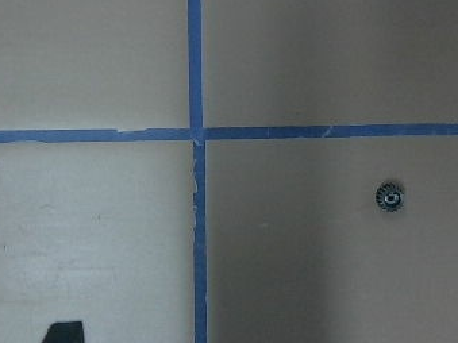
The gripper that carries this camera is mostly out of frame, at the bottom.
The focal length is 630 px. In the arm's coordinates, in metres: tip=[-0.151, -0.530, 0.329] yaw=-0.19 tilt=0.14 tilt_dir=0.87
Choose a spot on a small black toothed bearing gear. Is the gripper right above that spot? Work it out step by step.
Small black toothed bearing gear: pixel (389, 193)
Going straight down, the gripper lands at: (215, 184)
Gap right in the picture ≈ 0.139 m
Gap up in the picture ≈ -0.011 m
Picture right, in the arm's axes = (cos(yaw), sin(yaw)) = (cos(-0.19), sin(-0.19)) = (0.982, -0.189)
Picture up, in the arm's axes = (-sin(yaw), cos(yaw)) = (0.189, 0.982)
Move = gap right · picture right + gap up · picture up = 0.139 · (0.982, -0.189) + (-0.011) · (0.189, 0.982) = (0.134, -0.037) m
Goal = tip + move = (-0.151, -0.530) + (0.134, -0.037) = (-0.017, -0.567) m
Length of the move = √(0.134² + (-0.037)²) = 0.139 m
Lined up (within 0.02 m)? 0.139 ≥ 0.02, so no
